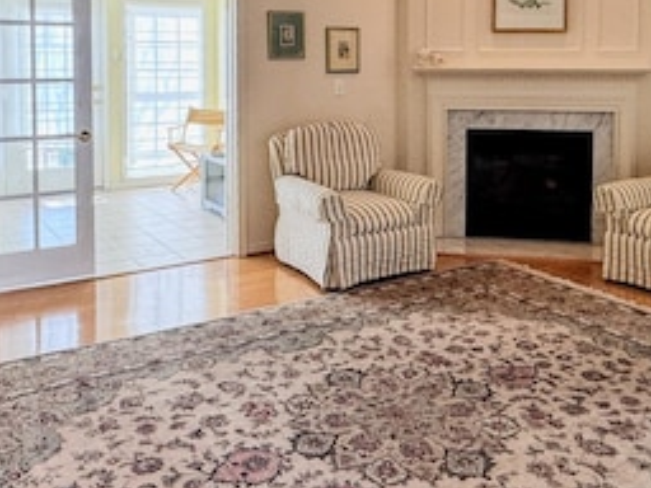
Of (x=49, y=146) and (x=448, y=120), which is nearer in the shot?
(x=49, y=146)

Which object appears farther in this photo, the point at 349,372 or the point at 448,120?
the point at 448,120

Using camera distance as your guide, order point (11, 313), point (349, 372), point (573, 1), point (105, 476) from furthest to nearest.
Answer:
point (573, 1)
point (11, 313)
point (349, 372)
point (105, 476)

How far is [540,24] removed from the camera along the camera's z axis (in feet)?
20.0

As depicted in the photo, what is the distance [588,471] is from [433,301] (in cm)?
218

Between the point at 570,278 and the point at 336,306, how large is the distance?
1666mm

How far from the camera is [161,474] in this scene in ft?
9.47

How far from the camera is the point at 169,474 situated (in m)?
2.89

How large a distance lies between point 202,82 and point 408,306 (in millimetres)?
6304

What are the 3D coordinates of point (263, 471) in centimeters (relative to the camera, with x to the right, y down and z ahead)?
(-21, 77, 289)

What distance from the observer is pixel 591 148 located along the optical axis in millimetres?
6120

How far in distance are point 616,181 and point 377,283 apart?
1744mm

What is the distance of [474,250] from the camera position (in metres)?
6.35

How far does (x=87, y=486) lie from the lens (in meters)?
2.82

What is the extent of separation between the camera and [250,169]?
247 inches

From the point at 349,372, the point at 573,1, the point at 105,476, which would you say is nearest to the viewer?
the point at 105,476

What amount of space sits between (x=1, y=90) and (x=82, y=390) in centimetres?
240

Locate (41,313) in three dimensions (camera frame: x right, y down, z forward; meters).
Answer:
(-1.60, 0.40, 4.90)

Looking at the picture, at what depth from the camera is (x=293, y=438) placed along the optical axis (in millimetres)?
3149

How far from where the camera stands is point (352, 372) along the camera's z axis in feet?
12.5

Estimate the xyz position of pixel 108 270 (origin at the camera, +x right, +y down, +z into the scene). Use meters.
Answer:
(-1.49, 0.19, 5.93)

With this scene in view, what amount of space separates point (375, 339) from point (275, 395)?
865 millimetres

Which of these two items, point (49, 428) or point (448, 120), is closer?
point (49, 428)
